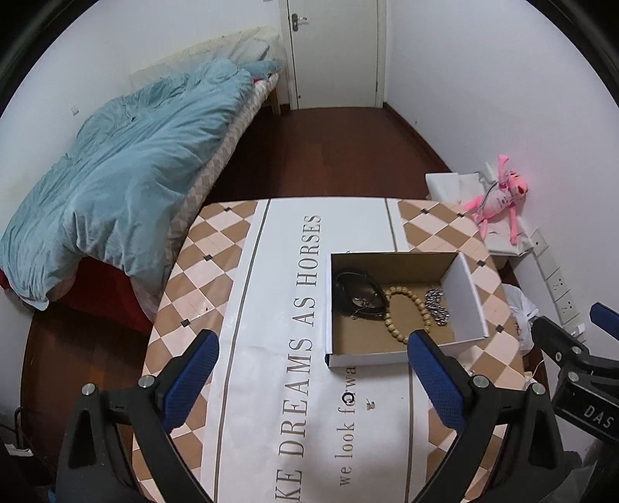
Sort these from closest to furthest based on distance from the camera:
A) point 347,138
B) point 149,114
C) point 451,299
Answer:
point 451,299 → point 149,114 → point 347,138

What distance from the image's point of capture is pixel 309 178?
1.260m

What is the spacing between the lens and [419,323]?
29.1 centimetres

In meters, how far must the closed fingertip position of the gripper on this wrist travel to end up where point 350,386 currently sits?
0.172

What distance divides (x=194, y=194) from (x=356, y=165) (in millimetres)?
1070

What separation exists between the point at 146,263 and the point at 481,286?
22.30 inches

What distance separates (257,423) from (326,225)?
0.323 metres

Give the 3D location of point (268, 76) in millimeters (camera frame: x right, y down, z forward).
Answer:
(-324, -1386, 1336)

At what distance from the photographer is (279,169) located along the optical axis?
4.399ft

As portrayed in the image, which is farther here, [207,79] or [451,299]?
[207,79]

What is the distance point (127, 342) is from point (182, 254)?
2.265ft

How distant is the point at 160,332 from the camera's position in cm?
29.9

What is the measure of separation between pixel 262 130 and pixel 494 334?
6.661 ft

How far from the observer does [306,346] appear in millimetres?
287

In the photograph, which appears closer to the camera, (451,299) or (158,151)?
(451,299)

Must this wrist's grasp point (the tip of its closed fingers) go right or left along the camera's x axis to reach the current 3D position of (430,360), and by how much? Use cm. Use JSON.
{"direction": "right", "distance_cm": 5.0}

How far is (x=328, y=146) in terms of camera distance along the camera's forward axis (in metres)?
1.495

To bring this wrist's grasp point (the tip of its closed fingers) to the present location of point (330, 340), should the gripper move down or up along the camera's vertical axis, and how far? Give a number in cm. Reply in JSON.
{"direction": "down", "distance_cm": 3.9}

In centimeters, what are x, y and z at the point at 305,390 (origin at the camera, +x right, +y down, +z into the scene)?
(-0.8, 15.1, 25.3)

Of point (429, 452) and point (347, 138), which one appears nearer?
point (429, 452)

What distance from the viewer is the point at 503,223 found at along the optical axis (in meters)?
0.708

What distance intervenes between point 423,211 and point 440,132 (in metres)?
1.190

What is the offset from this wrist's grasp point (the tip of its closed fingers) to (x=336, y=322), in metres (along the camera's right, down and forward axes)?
(0.032, 0.043, 0.171)

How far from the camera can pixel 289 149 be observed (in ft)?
4.875

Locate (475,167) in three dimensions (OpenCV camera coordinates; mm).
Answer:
(813, -476, 905)

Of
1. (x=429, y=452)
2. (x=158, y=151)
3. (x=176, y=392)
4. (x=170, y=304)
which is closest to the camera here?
(x=176, y=392)

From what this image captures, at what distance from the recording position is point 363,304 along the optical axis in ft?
1.026
